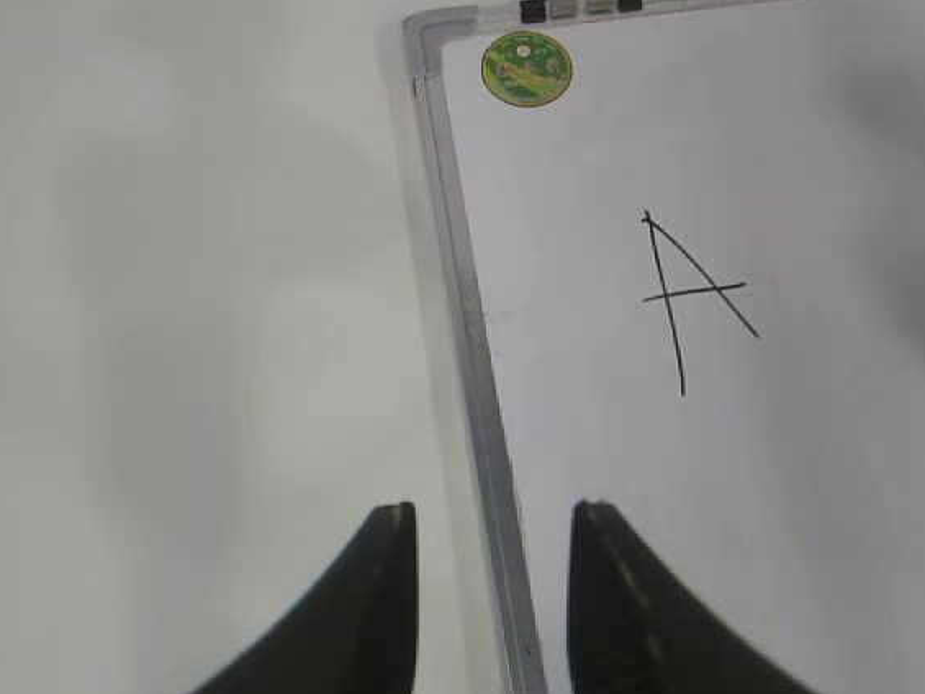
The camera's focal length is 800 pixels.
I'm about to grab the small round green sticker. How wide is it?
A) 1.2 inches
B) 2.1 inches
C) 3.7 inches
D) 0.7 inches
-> B)
